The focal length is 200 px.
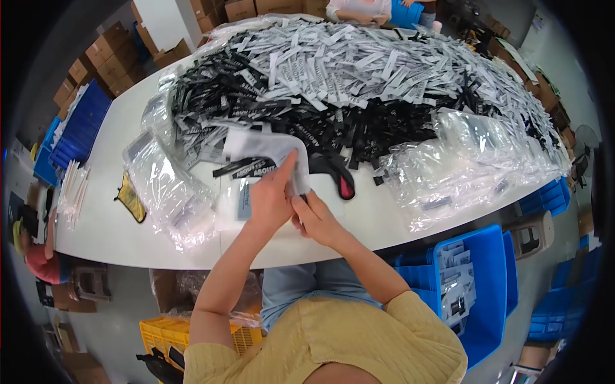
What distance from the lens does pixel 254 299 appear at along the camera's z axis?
0.672 m

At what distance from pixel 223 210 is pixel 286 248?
17.6 cm

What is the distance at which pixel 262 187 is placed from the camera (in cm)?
29.1

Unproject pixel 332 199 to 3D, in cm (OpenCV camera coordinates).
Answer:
(5.8, 1.6, 45.4)

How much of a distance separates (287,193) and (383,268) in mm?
227

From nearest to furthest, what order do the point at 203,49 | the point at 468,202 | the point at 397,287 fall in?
1. the point at 397,287
2. the point at 468,202
3. the point at 203,49

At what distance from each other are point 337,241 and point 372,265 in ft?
0.299

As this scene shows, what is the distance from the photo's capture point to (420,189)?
382 millimetres

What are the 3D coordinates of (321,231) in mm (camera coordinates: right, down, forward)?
(23, 62, 303)

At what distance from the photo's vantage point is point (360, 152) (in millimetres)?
492

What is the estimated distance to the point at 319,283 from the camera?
1.743ft

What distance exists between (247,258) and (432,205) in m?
0.421

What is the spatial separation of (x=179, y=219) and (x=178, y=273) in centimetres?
44.8

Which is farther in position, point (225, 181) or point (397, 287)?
point (225, 181)

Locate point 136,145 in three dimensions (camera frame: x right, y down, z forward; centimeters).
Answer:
(-47.8, -13.2, 38.4)

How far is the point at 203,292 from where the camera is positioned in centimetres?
26.6

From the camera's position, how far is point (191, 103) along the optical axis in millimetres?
524

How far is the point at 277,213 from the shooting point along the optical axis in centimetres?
31.0

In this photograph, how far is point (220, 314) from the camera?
260 mm

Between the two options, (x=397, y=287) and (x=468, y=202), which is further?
(x=468, y=202)

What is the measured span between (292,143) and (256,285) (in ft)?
1.917

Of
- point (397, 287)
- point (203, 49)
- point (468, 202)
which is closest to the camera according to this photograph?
point (397, 287)
